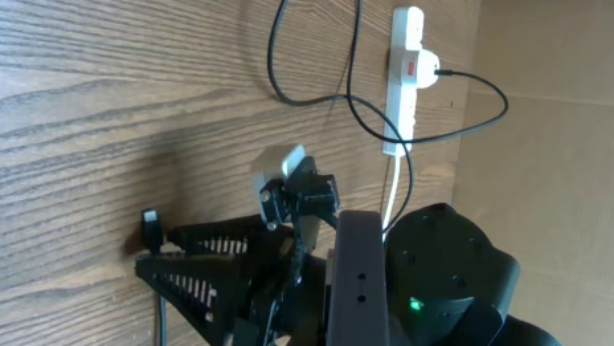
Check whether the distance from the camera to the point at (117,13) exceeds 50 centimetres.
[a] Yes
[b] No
b
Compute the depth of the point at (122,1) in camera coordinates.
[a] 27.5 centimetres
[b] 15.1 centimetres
a
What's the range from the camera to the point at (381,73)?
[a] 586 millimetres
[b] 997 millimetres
a
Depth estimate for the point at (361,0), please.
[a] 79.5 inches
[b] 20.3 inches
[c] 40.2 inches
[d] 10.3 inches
b
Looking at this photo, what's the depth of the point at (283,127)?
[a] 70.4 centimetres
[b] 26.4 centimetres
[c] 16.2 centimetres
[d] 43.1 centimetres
d
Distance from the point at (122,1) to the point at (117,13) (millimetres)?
8 millimetres
